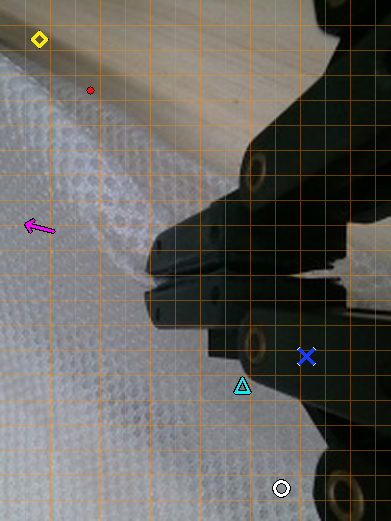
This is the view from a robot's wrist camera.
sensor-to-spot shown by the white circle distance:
12.5 cm
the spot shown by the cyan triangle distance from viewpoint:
12.9 cm
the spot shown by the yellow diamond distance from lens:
19.2 cm
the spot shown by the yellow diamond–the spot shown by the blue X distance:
18.0 cm
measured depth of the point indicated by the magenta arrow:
16.1 cm
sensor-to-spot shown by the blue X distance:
6.3 cm
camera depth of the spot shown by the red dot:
17.9 cm
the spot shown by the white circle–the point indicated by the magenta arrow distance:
11.9 cm
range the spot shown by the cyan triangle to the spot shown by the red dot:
12.2 cm
